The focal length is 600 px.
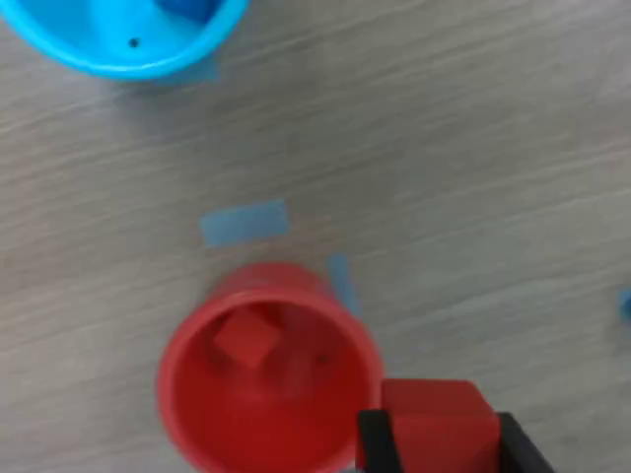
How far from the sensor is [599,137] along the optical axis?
0.31m

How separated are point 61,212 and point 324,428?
16.8 centimetres

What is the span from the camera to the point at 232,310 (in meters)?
0.29

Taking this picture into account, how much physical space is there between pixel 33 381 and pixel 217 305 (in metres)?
0.15

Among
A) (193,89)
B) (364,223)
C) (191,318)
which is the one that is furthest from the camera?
(364,223)

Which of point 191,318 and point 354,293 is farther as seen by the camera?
point 354,293

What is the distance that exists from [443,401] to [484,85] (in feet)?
0.65

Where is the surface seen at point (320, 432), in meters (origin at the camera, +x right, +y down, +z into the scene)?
(0.003, 0.091, 0.285)

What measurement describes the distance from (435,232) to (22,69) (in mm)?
218

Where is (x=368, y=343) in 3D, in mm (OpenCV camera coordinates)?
(22, 44, 250)

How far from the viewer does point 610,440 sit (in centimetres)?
35.5

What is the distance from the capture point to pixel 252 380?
32.3 cm

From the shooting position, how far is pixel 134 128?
0.30 m

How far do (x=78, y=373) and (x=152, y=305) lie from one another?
0.06 metres

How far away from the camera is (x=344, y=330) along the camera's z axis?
247 millimetres

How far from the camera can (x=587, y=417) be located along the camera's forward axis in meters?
0.35

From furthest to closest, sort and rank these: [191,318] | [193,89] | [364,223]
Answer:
[364,223], [193,89], [191,318]

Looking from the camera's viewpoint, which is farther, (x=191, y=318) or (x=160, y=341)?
(x=160, y=341)

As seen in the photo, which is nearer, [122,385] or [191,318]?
[191,318]

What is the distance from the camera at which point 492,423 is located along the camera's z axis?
0.459 feet

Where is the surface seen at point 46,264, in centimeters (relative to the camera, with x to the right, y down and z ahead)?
(-13.6, 1.3, 31.0)

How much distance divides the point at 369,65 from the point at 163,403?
0.18 metres

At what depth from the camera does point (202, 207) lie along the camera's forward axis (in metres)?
0.31
